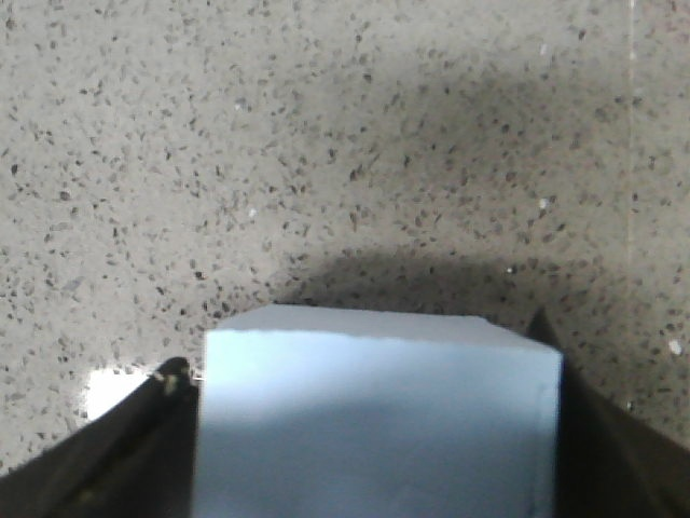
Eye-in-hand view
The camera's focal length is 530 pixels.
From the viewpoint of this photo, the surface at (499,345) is 8.8 cm away.
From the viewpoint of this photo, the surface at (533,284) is 14.7 cm away.
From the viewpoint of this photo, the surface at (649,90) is 15.0 cm away.
